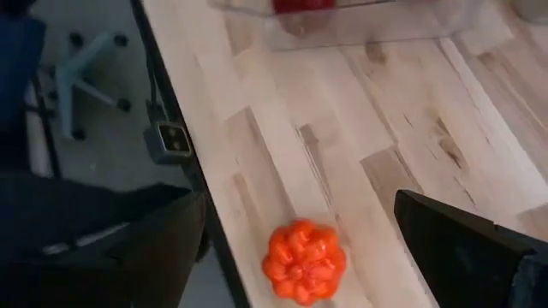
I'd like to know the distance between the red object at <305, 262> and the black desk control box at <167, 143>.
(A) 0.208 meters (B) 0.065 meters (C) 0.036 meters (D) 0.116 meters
A
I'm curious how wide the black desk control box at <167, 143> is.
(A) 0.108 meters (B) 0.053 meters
B
